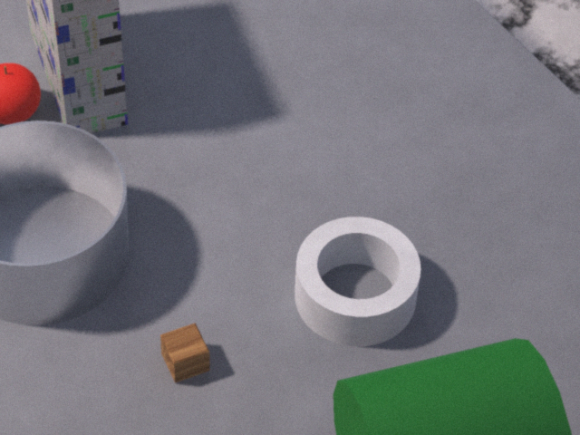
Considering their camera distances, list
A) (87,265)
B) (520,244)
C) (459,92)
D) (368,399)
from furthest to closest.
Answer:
(459,92), (520,244), (87,265), (368,399)

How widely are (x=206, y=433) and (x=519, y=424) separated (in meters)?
0.543

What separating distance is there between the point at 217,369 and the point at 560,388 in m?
0.311

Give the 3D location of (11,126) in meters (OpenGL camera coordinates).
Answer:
(-0.261, 0.085, -1.546)

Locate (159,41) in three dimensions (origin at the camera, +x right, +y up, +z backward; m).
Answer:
(-0.138, 0.187, -1.751)

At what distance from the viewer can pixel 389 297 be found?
4.900ft

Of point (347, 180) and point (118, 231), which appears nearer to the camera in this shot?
point (118, 231)

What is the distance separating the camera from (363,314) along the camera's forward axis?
1482 millimetres

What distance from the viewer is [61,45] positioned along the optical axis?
155.9cm

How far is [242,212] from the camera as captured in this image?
1.611 meters

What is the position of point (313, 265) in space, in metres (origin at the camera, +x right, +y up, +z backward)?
(0.021, -0.044, -1.513)

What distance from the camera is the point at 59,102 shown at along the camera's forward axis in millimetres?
1660

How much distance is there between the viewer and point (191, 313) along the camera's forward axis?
1536mm

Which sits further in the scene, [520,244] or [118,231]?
[520,244]

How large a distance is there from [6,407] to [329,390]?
28.8 cm

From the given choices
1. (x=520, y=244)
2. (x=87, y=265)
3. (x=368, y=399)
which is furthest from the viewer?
(x=520, y=244)

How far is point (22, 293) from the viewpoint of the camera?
1480mm

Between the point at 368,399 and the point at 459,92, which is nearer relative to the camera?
the point at 368,399

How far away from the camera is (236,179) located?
1.636 meters

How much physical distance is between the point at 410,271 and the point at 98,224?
30.8 cm

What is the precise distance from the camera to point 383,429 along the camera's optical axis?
0.948 m

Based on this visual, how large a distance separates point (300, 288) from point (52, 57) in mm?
348

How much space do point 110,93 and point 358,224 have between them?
11.31 inches
